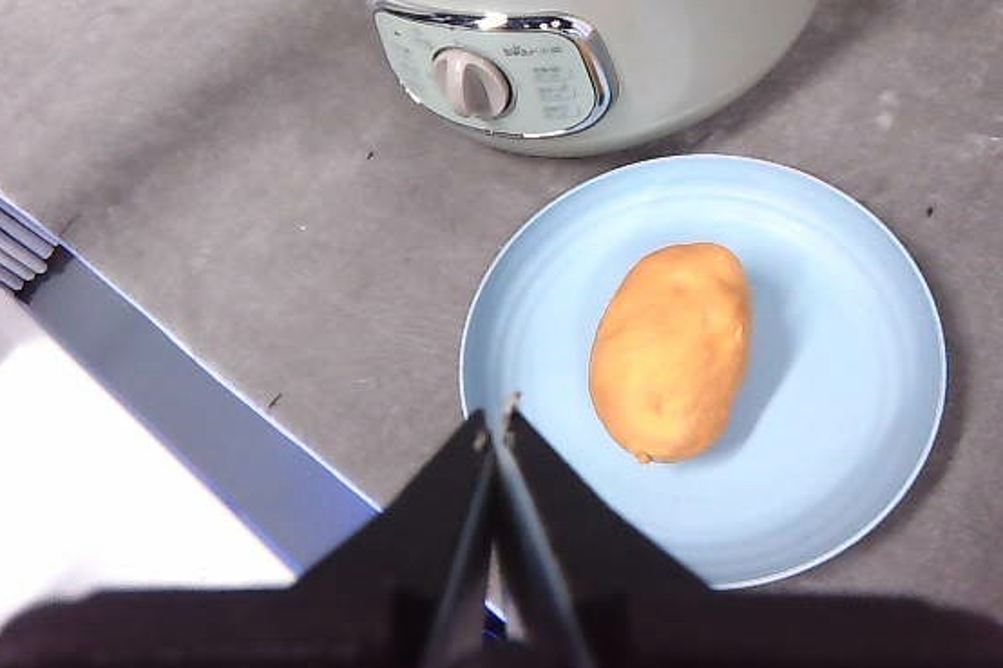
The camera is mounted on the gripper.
### Determine the physical width of the orange-brown potato at (x=668, y=357). Report lengths in centimeters. Roughly is fine. Write numbers in words.
Six centimetres

### How long is the orange-brown potato at (x=668, y=357) physically? Report lengths in centimeters. Roughly is fine. Write numbers in words.
Nine centimetres

### I want to know how far the orange-brown potato at (x=668, y=357) is from the camera. Report lengths in centimeters. Roughly is fine. Write numbers in words.
Thirty-one centimetres

